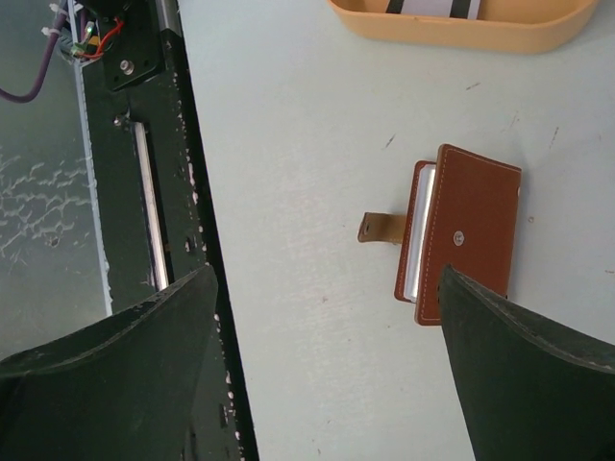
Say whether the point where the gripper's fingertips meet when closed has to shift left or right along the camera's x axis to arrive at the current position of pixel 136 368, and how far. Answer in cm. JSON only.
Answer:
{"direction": "left", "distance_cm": 4.3}

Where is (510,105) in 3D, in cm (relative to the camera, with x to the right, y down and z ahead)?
(14.3, -8.8, 28.3)

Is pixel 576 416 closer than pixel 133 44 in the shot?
Yes

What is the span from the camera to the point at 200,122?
0.394 meters

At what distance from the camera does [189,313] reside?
121 millimetres

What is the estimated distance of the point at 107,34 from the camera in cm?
43.4

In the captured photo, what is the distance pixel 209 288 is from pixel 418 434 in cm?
22.7

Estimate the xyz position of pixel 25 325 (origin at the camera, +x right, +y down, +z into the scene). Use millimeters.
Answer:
(-308, 104, 466)

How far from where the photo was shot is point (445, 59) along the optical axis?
0.304m

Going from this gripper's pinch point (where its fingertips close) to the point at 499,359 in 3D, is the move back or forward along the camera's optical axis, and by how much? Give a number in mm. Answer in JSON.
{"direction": "back", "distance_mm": 55}

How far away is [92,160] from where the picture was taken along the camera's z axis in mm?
442

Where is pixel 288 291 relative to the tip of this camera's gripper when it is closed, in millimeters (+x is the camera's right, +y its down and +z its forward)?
(-22, 33, 194)

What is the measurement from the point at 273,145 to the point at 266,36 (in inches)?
3.99

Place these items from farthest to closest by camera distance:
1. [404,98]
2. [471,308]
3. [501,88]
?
1. [404,98]
2. [501,88]
3. [471,308]

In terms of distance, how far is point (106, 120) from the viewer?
43.6 centimetres

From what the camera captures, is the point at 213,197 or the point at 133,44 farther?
the point at 133,44

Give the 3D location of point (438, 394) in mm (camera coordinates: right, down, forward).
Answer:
(93, 117, 289)

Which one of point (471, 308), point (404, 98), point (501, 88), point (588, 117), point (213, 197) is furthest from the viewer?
point (213, 197)

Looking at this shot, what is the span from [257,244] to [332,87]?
14.6 centimetres

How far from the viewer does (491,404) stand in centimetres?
9.8

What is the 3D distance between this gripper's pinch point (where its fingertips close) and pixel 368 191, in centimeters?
18.3

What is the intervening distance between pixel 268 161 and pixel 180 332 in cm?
26.1

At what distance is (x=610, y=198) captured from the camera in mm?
253

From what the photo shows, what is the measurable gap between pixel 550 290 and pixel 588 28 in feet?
0.584

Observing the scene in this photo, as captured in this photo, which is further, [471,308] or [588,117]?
[588,117]

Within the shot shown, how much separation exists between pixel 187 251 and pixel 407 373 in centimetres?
22.0

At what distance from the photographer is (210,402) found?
36.4 cm
